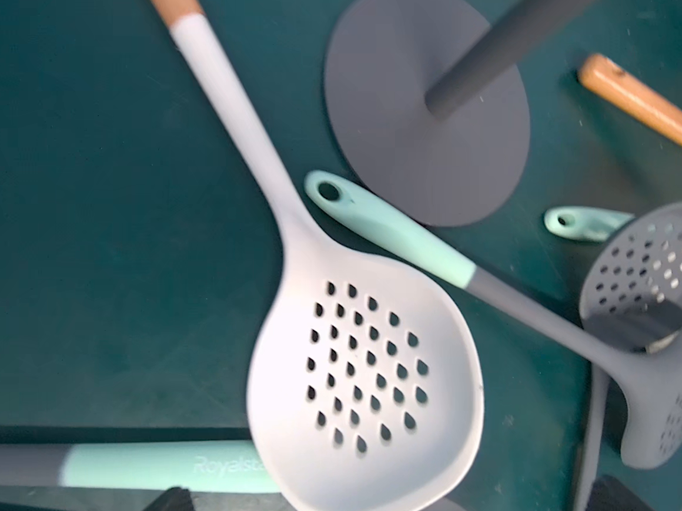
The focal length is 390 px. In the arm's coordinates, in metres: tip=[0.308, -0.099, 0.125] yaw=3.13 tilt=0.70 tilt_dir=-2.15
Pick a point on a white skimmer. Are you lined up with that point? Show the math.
White skimmer: at (361, 404)
Going straight down, the gripper lands at: (298, 398)
Offset right in the picture ≈ 0.027 m
Offset up in the picture ≈ -0.002 m
Picture right, in the arm's axes = (cos(yaw), sin(yaw)) = (cos(3.13), sin(3.13)) = (-1.000, 0.012)
Picture up, in the arm's axes = (-sin(yaw), cos(yaw)) = (-0.012, -1.000)
Move = offset right × picture right + offset up × picture up = 0.027 × (-1.000, 0.012) + (-0.002) × (-0.012, -1.000) = (-0.027, 0.002) m
New position = tip + move = (0.308, -0.099) + (-0.027, 0.002) = (0.281, -0.097) m
Distance to move = √((-0.027)² + 0.002²) = 0.027 m
Lined up (within 0.02 m)? 0.027 ≥ 0.02, so no
